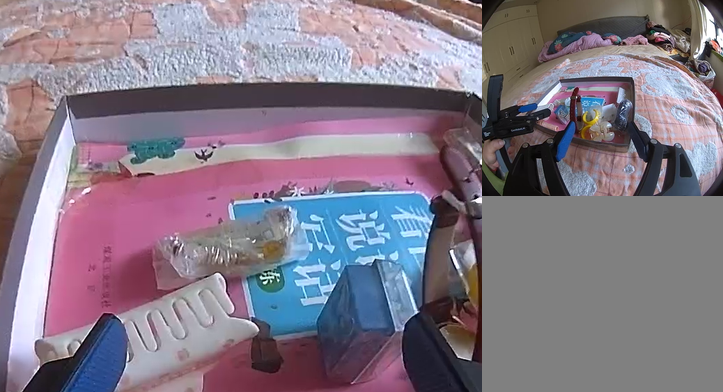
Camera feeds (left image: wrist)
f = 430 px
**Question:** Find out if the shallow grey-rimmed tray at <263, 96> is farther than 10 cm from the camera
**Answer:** yes

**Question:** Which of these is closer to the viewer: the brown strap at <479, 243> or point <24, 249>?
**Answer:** the brown strap at <479, 243>

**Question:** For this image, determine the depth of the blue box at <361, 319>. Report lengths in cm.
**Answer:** about 13.6 cm

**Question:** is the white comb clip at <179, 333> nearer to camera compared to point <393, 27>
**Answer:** yes

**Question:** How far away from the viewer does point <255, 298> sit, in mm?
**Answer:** about 187 mm

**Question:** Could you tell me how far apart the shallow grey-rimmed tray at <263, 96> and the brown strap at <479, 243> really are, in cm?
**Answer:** about 17.7 cm

